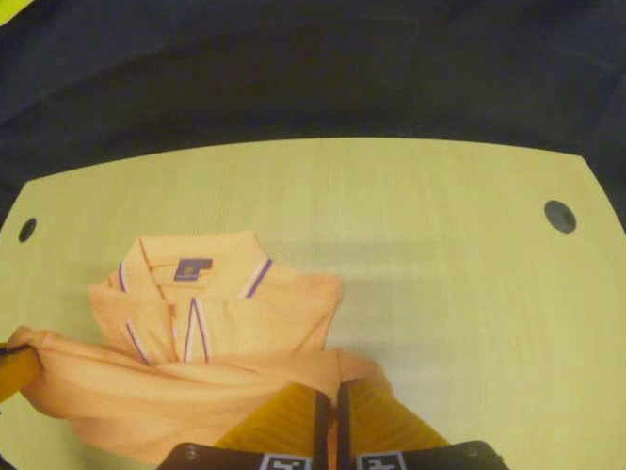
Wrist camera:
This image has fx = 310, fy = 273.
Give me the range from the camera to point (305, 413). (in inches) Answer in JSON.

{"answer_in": 3.9}

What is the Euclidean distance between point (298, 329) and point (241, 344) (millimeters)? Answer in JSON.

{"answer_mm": 55}

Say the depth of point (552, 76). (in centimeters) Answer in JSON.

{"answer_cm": 25.7}

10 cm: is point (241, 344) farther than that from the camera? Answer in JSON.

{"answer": true}

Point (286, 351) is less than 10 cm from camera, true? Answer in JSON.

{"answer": false}

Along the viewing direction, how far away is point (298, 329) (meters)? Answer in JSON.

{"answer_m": 0.252}

